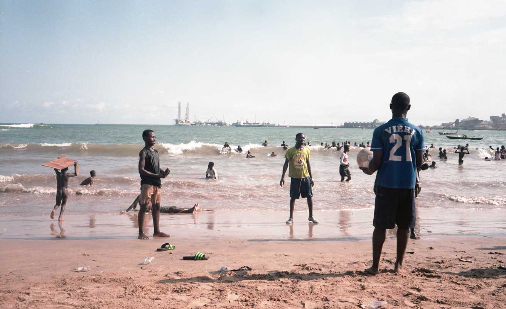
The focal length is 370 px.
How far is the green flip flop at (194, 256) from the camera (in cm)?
499.2
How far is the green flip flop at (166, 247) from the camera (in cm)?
564.5
